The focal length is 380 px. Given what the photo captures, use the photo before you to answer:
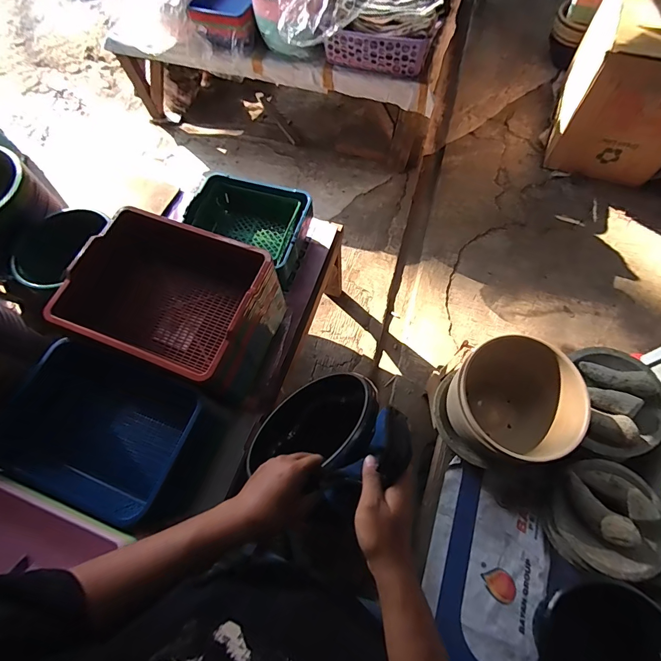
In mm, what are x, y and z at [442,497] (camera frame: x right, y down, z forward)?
(259, 386, 866)

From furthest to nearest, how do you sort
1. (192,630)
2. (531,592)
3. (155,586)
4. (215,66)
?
(215,66)
(531,592)
(155,586)
(192,630)

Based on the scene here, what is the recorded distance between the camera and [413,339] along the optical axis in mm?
1524

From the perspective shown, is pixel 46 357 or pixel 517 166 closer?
pixel 46 357

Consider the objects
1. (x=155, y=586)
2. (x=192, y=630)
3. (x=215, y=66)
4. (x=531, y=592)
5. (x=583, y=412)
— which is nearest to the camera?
(x=192, y=630)

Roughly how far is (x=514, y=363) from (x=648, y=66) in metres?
1.211

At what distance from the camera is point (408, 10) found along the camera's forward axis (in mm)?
1343

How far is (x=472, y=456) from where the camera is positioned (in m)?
0.846

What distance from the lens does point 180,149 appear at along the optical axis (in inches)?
76.40

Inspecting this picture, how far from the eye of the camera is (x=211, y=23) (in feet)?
4.878

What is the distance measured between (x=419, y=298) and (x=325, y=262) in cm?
57.6

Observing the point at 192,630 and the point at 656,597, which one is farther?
the point at 656,597

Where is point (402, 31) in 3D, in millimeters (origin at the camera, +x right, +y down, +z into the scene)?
(254, -1049, 1317)

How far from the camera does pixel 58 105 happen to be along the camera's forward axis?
6.822 feet

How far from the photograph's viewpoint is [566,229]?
1615 millimetres

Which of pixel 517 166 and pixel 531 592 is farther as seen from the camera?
pixel 517 166

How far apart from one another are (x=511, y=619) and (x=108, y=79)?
9.657ft

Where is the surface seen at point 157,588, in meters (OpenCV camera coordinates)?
(-0.170, 0.254, 0.369)

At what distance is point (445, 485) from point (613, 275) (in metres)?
1.240

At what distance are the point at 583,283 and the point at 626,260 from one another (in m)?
0.201

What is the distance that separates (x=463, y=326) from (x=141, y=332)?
1.158 m

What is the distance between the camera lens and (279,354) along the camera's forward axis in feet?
3.378

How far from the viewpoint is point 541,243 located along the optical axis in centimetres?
160.5
